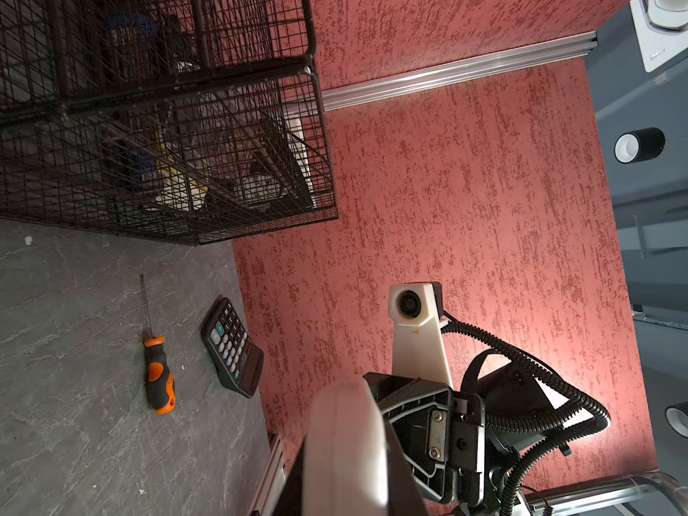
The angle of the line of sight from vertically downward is 90 deg.
